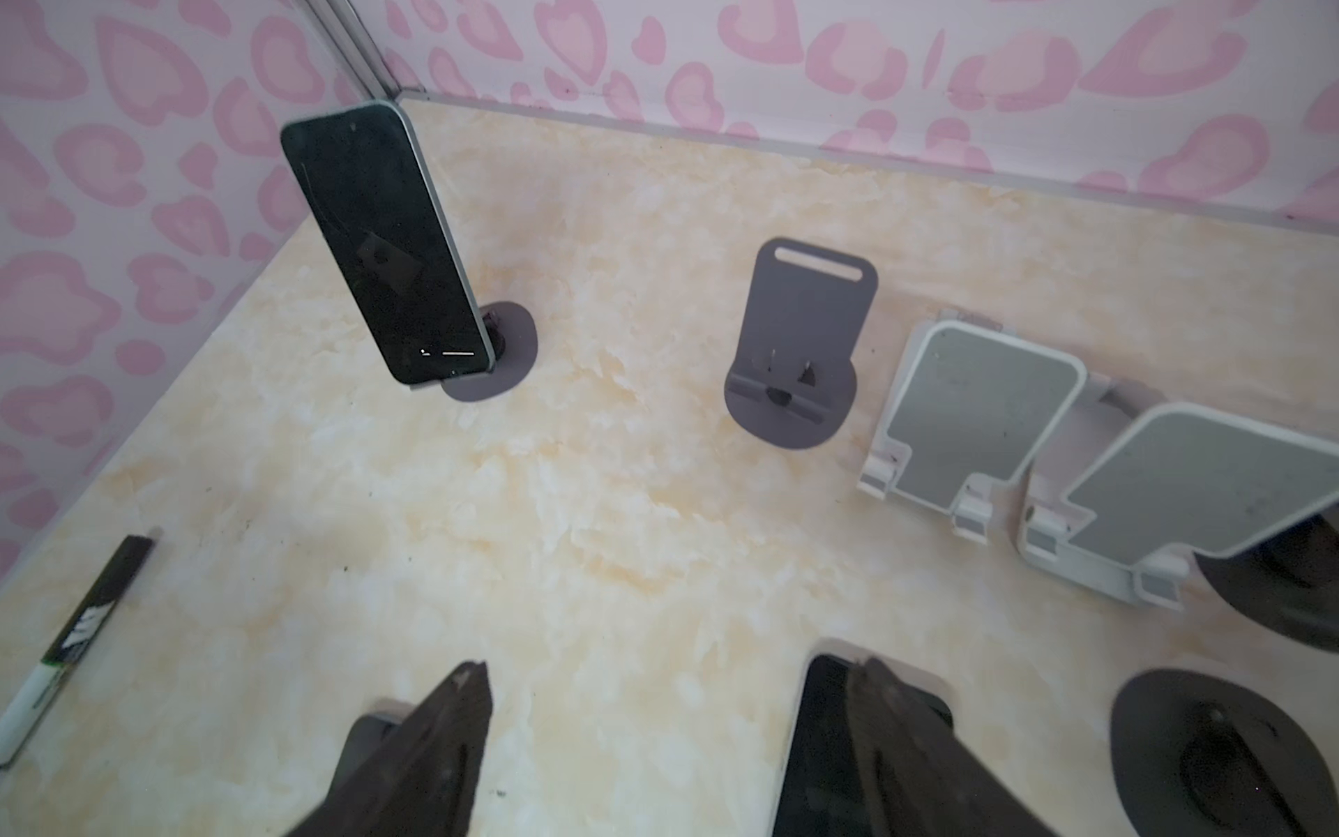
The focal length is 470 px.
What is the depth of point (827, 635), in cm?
25.7
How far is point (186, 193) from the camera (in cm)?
45.5
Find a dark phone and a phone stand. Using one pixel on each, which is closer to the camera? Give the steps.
Dark phone: pixel (820, 806), depth ≈ 22.3 cm
Phone stand: pixel (792, 373), depth ≈ 25.9 cm
Comparison: 22.3 < 25.9
Answer: dark phone
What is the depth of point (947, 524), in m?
0.27
